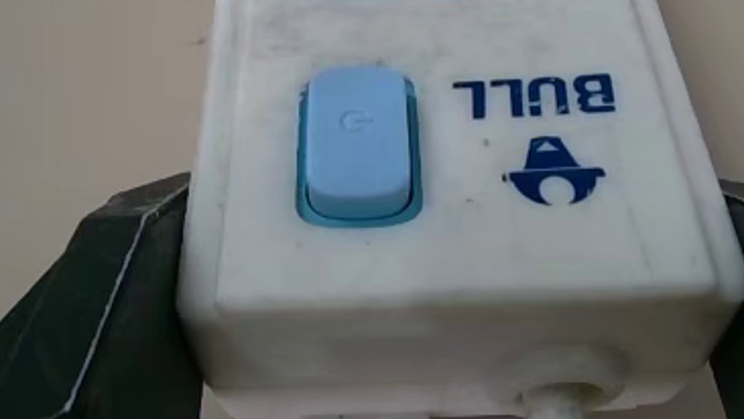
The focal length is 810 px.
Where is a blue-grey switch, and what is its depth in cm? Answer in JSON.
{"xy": [358, 106], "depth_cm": 8.2}
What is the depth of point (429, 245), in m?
0.076
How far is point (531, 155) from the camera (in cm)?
8.1
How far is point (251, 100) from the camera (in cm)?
8.6
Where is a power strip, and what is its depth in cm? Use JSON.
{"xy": [458, 212], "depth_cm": 7.8}
